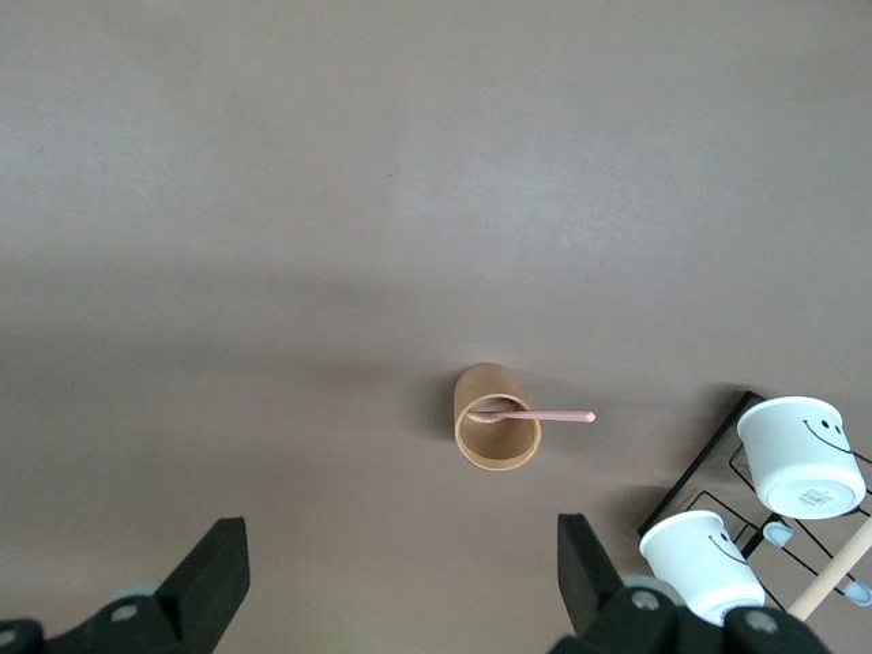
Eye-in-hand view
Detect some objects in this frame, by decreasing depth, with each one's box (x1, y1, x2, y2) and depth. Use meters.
1. brown cup: [454, 362, 541, 471]; 0.548 m
2. white smiley face cup: [639, 511, 766, 627]; 0.523 m
3. white smiley face cup: [737, 396, 867, 519]; 0.471 m

